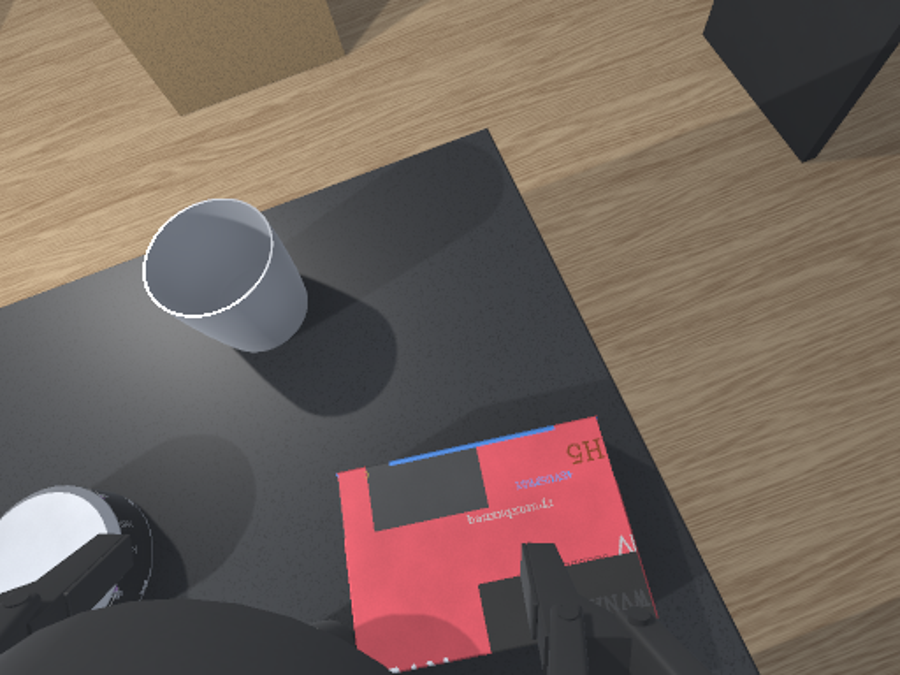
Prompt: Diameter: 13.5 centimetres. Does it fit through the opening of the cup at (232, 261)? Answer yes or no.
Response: No.

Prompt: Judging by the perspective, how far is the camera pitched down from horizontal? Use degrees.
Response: About 67 deg.

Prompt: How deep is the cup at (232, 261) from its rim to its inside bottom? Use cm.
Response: About 6.7 centimetres.

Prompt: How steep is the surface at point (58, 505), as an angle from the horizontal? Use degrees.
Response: About 0 deg.

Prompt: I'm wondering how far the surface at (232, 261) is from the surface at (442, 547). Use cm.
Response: About 22.9 centimetres.

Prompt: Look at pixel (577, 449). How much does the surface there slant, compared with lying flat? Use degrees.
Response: About 0 deg.

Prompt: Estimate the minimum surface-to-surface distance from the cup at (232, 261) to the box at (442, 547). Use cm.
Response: About 9.9 centimetres.

